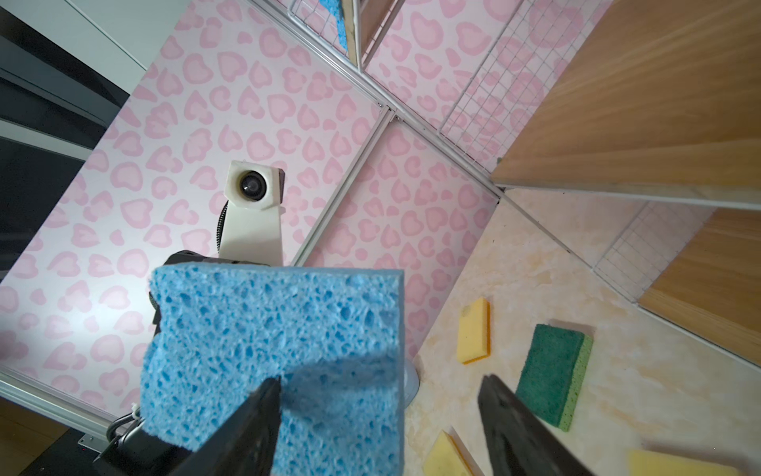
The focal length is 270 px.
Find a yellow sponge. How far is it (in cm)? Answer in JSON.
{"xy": [474, 349], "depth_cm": 50.1}
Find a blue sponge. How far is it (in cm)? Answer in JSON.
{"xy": [252, 323], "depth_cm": 9.9}
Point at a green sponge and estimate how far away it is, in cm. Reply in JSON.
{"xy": [561, 348], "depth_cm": 35.7}
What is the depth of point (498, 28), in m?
0.429
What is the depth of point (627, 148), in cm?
13.6
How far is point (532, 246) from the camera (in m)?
0.542
